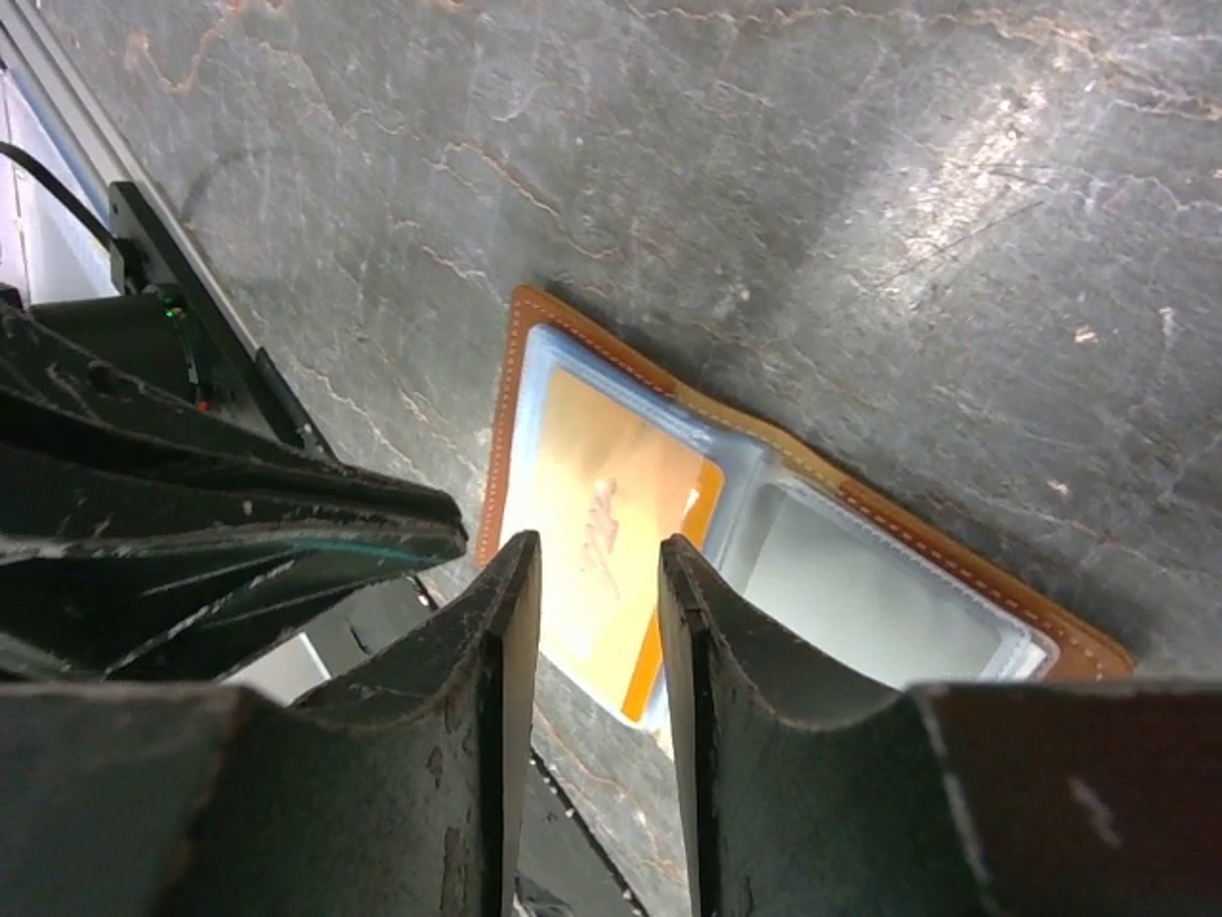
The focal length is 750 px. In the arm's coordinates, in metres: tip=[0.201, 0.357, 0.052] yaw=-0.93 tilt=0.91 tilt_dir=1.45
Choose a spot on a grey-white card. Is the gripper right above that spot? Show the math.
Grey-white card: at (860, 583)
Where the gripper would land: (689, 507)
Offset right in the picture ≈ 0.040 m
Offset up in the picture ≈ -0.008 m
Picture right, in the arm's axes = (cos(yaw), sin(yaw)) = (cos(-0.93), sin(-0.93)) = (0.598, -0.802)
Picture up, in the arm's axes = (-sin(yaw), cos(yaw)) = (0.802, 0.598)
Move = offset right × picture right + offset up × picture up = 0.040 × (0.598, -0.802) + (-0.008) × (0.802, 0.598) = (0.018, -0.037) m
Goal = tip + move = (0.201, 0.357) + (0.018, -0.037) = (0.219, 0.320) m
Distance to move = √(0.018² + (-0.037)²) = 0.041 m
Lined up (within 0.02 m)? 0.041 ≥ 0.02, so no
